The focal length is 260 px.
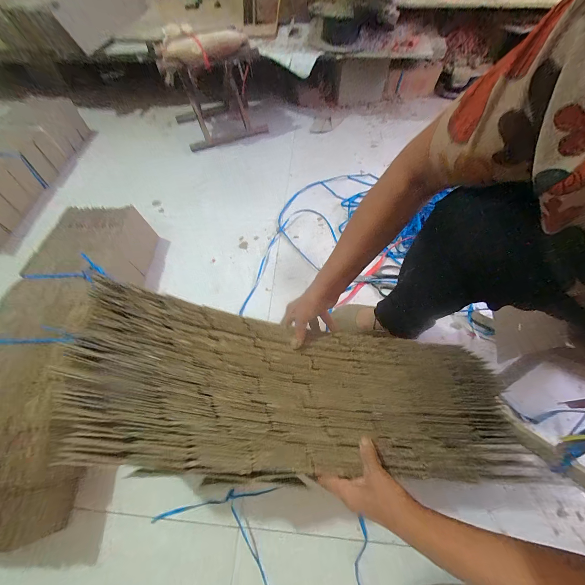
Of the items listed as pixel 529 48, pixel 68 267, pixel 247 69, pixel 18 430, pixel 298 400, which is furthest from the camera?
pixel 247 69

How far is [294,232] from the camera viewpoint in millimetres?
845

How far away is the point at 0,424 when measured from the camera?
0.45 meters

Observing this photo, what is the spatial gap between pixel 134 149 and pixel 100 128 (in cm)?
23.6

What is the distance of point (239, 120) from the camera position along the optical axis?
48.33 inches

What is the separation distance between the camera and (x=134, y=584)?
45.2 centimetres

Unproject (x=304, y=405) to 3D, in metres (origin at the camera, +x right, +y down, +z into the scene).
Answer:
(0.019, 0.175, 0.396)

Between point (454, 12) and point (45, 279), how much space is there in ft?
5.87

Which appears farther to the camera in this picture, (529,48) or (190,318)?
(190,318)

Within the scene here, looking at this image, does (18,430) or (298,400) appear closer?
(298,400)

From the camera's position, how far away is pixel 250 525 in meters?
0.47

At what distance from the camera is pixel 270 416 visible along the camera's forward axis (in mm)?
393

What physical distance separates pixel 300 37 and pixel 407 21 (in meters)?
0.46

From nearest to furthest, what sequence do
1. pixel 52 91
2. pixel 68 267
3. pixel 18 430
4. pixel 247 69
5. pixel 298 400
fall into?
pixel 298 400 < pixel 18 430 < pixel 68 267 < pixel 247 69 < pixel 52 91

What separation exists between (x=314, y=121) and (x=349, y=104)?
19.1 cm

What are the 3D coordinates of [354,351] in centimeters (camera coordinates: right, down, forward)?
(10.9, 10.4, 45.0)

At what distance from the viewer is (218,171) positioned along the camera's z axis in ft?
4.15

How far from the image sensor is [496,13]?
112.0cm

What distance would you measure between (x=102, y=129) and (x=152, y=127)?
26.4 cm

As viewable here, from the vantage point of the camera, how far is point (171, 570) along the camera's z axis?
0.47m

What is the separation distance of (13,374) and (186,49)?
3.588 ft

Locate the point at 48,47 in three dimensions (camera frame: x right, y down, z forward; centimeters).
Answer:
(-93.1, -93.6, 97.3)
